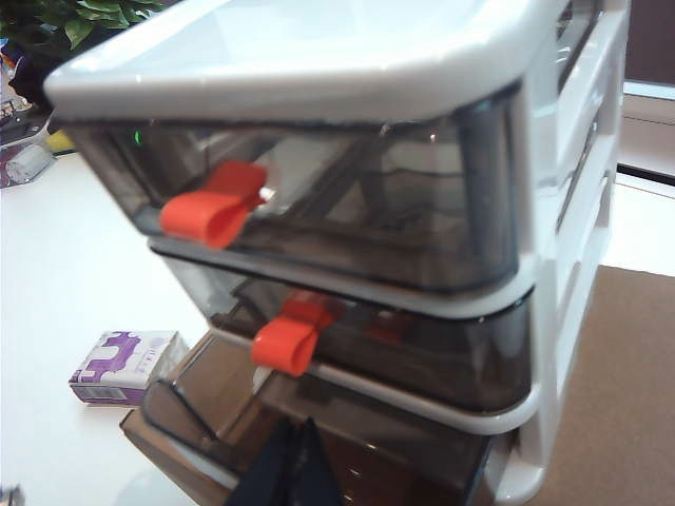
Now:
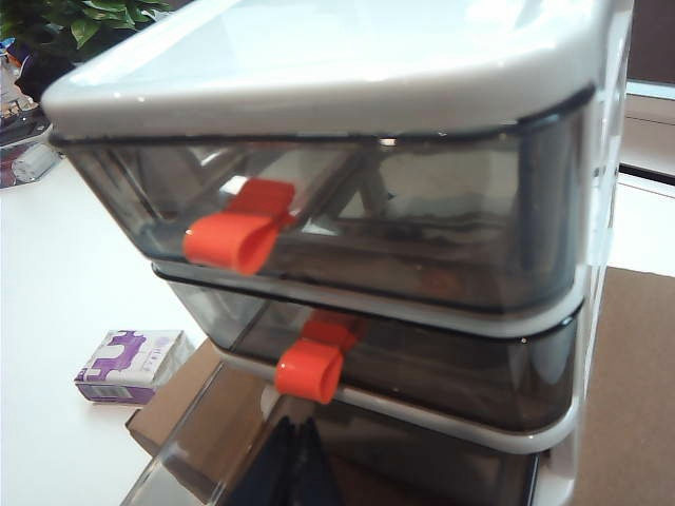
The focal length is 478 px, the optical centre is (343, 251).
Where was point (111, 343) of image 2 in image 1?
[106, 344]
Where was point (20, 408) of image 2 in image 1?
[14, 410]
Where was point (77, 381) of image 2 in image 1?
[71, 382]
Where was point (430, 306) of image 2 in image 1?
moved
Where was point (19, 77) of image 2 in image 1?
[13, 78]
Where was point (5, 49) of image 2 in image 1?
[0, 49]
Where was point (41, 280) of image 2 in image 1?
[35, 282]
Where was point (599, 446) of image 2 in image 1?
[592, 443]
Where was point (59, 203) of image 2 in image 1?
[53, 204]
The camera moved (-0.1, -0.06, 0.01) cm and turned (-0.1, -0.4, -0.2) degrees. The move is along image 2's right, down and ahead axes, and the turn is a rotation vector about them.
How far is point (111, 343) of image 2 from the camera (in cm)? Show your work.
Match in image 1: (106, 344)
Lens distortion: small
Without the rotation = (106, 344) rotated by (0.1, 0.4, 0.2) degrees = (110, 342)
Parallax in x = 110 − 111 = -1 px, too small to triangulate
Depth ≈ 38.3 cm
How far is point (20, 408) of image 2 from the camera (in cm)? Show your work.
Match in image 1: (14, 410)
Lens distortion: small
Without the rotation = (14, 410) rotated by (0.1, 0.4, 0.2) degrees = (19, 407)
Parallax in x = 19 − 20 = -1 px, too small to triangulate
Depth ≈ 40.1 cm
